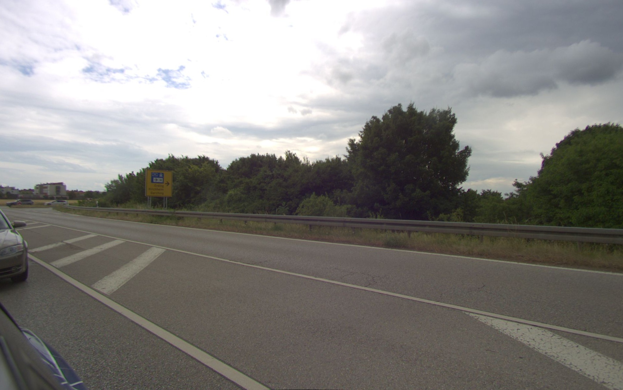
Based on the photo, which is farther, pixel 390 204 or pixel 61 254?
pixel 390 204

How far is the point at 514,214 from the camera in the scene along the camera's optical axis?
1311cm

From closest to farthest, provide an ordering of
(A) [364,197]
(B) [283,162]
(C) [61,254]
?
(C) [61,254] < (A) [364,197] < (B) [283,162]

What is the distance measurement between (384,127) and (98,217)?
23.7 metres

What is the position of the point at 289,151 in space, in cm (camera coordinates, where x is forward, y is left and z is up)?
(3360, 178, 422)

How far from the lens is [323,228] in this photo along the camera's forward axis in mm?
13820

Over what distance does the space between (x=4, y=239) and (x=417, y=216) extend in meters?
22.9

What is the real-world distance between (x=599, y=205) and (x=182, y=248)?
504 inches

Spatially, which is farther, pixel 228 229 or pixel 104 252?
pixel 228 229

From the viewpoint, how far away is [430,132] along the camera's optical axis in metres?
20.3

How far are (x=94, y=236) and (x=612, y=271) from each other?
53.2ft

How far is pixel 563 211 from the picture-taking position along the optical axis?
1098 centimetres

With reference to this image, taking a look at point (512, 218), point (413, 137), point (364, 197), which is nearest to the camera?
point (512, 218)

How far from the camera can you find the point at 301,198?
26.4 metres

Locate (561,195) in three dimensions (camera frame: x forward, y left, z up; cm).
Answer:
(1173, -924, -5)

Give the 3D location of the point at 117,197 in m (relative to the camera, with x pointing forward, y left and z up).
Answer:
(46.14, 26.96, -0.55)

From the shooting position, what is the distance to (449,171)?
806 inches

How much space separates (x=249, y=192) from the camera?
31.0m

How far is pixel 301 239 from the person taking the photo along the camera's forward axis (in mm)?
11380

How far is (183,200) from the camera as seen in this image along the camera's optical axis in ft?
116

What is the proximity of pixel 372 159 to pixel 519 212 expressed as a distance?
9948mm

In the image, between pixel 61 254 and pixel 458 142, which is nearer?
pixel 61 254

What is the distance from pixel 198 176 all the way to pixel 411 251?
31.8 meters
